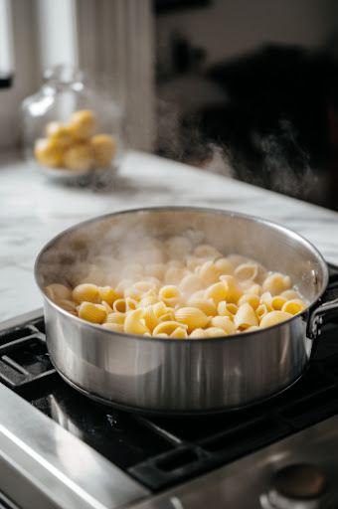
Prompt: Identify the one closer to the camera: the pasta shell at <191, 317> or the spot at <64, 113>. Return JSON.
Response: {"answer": "pasta shell at <191, 317>"}

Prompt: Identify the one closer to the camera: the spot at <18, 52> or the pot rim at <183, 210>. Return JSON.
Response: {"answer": "pot rim at <183, 210>"}

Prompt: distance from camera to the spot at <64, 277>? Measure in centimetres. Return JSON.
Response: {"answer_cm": 113.0}

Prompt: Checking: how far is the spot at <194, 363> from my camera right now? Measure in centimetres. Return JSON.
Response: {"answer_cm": 91.8}

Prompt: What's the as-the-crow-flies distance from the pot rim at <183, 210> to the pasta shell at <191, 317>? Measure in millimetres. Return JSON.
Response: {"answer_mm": 175}

